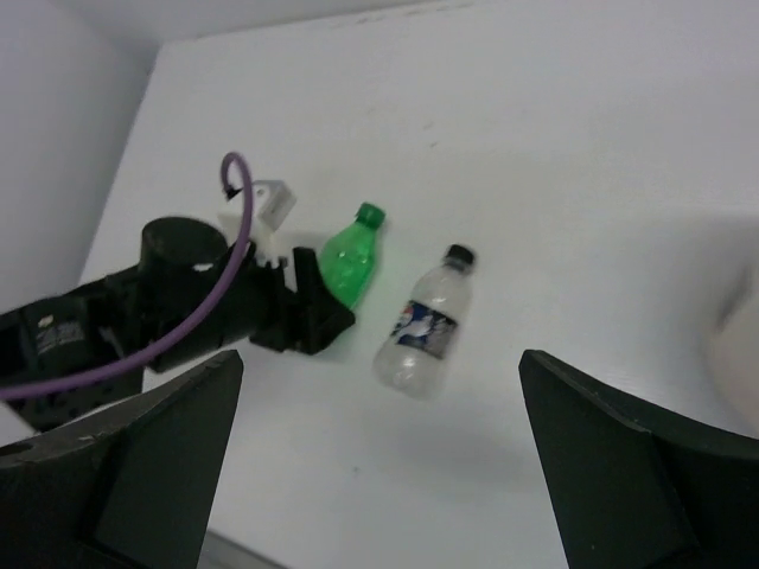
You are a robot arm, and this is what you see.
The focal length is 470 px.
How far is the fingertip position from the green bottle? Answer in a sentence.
It measures 13.9 inches.
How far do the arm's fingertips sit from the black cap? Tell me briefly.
Approximately 13.1 inches.
